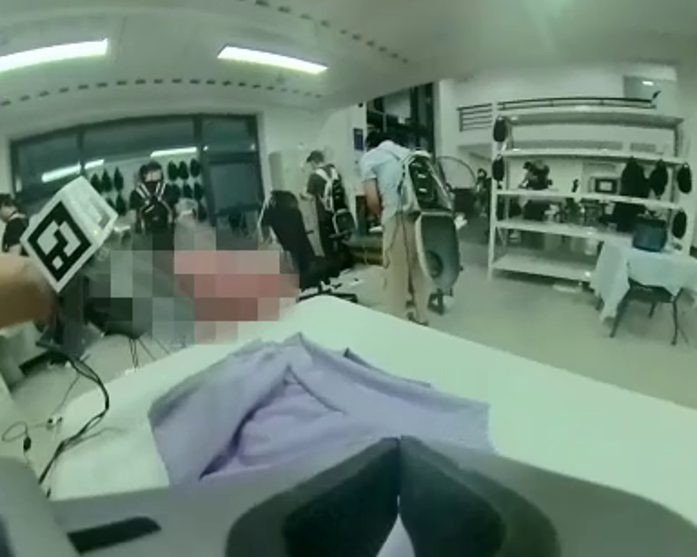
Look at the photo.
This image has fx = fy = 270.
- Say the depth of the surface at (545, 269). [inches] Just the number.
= 99.7
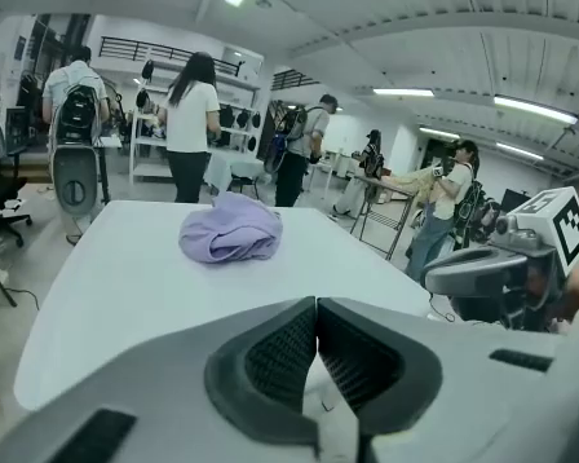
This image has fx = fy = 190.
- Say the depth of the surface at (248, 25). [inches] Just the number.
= 87.9
